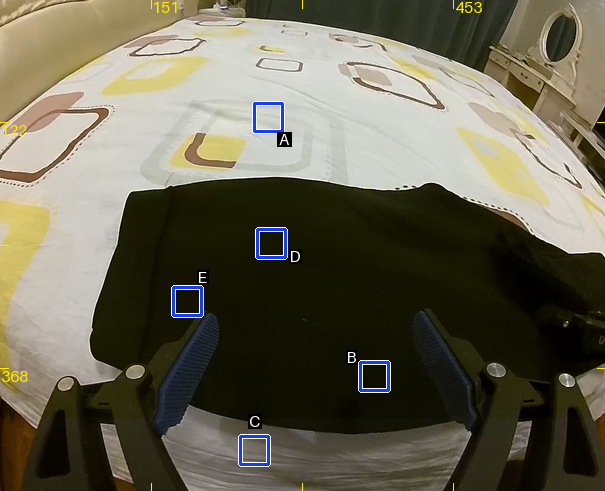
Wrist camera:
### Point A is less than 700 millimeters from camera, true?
Yes.

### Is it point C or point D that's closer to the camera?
point C

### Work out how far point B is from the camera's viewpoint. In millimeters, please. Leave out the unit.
148

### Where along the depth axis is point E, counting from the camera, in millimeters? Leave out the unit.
168

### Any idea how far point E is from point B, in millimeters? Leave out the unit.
125

